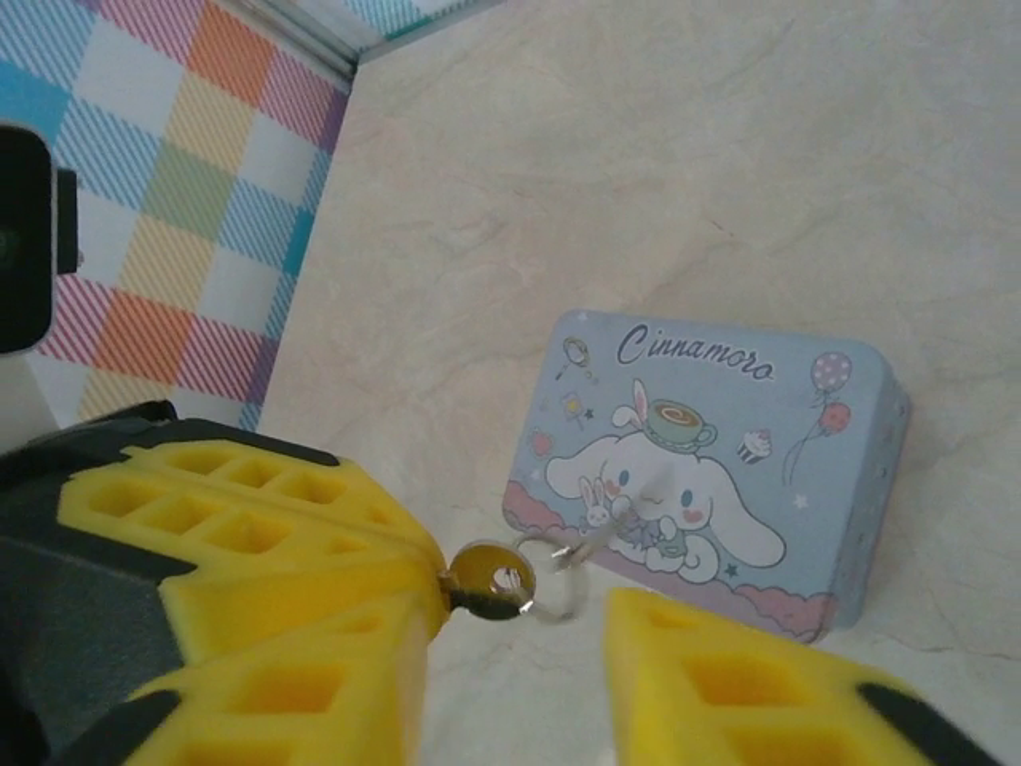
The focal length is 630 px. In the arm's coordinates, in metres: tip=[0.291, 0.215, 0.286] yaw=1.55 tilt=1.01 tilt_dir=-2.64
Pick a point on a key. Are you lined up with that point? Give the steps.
Key: at (492, 578)
Where the gripper would land if lowered straight down: (878, 618)
Offset right in the image ≈ -0.008 m
Offset up in the image ≈ 0.007 m
Image right, in the arm's axes = (cos(yaw), sin(yaw)) = (cos(1.55), sin(1.55)) = (0.021, 1.000)
Image up, in the arm's axes = (-sin(yaw), cos(yaw)) = (-1.000, 0.021)
Move = offset right · image right + offset up · image up = -0.008 · (0.021, 1.000) + 0.007 · (-1.000, 0.021) = (-0.007, -0.008) m
Goal = tip + move = (0.291, 0.215) + (-0.007, -0.008) = (0.284, 0.207) m
Length of the move = √((-0.007)² + (-0.008)²) = 0.011 m
Lined up (within 0.02 m)? 0.011 < 0.02, so yes
